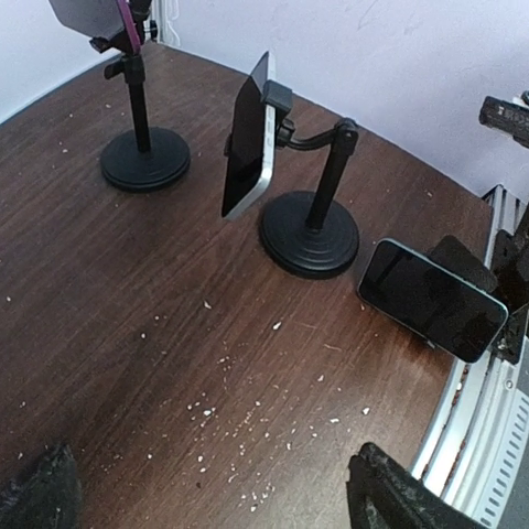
how far from the black round-base phone stand at pixel <146, 159> are the gripper tips right now
Give it in mm.
395mm
